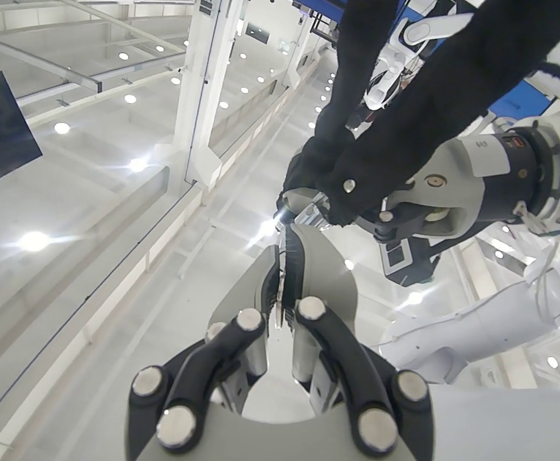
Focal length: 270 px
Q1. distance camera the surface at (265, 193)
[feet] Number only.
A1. 17.5

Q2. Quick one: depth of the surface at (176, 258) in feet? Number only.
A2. 14.5

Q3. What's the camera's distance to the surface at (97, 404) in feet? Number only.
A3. 9.4

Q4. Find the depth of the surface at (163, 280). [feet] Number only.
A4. 13.6

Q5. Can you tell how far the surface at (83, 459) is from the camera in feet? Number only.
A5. 8.2

